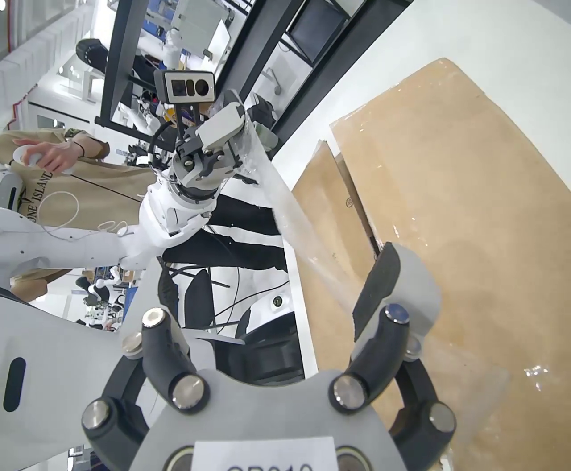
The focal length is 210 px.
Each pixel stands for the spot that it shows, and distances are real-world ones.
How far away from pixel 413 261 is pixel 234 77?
34.58 inches

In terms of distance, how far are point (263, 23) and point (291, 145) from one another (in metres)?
0.416

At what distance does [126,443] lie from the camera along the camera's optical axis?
0.209 feet

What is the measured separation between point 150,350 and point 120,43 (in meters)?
0.746

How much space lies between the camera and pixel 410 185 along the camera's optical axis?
0.174 meters

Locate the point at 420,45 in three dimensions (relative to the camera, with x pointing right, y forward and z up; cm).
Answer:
(26.6, 35.5, 36.1)

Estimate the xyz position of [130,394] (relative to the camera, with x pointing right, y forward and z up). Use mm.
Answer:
(-52, 75, -55)

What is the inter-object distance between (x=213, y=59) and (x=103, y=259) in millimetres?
1792

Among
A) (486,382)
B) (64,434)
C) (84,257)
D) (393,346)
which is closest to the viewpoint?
(393,346)

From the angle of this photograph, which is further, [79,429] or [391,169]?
[79,429]

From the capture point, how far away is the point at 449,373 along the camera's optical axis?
5.21 inches

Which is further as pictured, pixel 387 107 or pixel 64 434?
pixel 64 434

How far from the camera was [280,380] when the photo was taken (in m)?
0.797

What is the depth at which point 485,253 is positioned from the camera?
0.441ft

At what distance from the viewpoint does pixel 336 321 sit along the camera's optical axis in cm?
22.3

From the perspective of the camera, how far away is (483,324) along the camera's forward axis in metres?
0.127

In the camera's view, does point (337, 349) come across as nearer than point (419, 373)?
No

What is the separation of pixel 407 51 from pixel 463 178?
1.333ft

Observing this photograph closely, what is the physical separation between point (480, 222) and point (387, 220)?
0.062 metres

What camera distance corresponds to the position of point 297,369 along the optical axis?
0.798 meters

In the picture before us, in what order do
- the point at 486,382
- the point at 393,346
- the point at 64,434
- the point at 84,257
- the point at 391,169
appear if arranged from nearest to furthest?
the point at 393,346 → the point at 486,382 → the point at 391,169 → the point at 64,434 → the point at 84,257

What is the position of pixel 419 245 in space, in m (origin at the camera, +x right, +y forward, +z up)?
(0.109, 0.160, -0.006)

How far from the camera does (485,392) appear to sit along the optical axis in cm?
11.7
